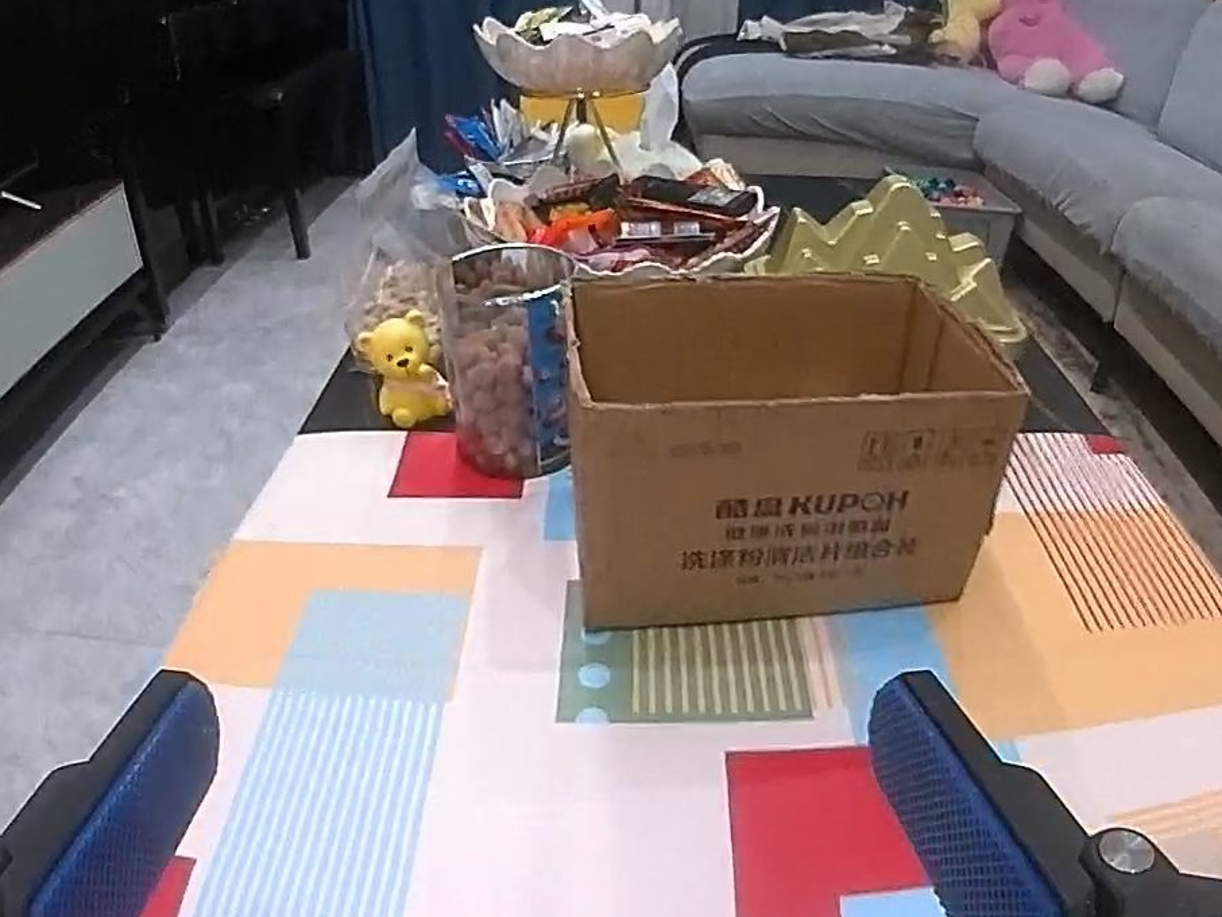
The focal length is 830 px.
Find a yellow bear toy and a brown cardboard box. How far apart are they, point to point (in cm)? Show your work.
Yellow bear toy: pixel (414, 397), depth ≈ 64.5 cm
Brown cardboard box: pixel (781, 445), depth ≈ 38.8 cm
Difference across the image ≈ 21.8 cm
Depth difference = 64.5 - 38.8 = 25.7 cm
Distance = √(difference across the image² + depth difference²) = √(21.8² + 25.7²) = 33.7 cm
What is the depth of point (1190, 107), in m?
1.517
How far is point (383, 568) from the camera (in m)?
0.517
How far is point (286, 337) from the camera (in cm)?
175.4
